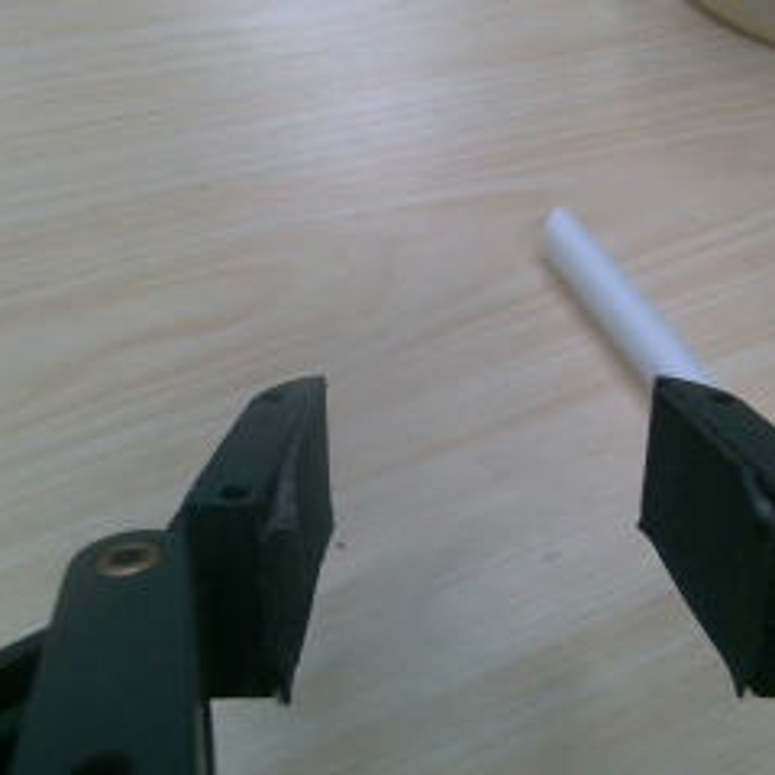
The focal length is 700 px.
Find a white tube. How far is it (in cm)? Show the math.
Location: (634, 330)
Edges: (598, 325), (638, 292)
Size in pixels = √((638 − 598)² + (325 − 292)²) = 52 px
True size ≈ 1.3 cm
Depth = focal length × true size / size in pixels = 700 × 1.3 / 52 = 17.5 cm
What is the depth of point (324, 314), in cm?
17.8
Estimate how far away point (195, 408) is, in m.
0.160
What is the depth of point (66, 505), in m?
0.146
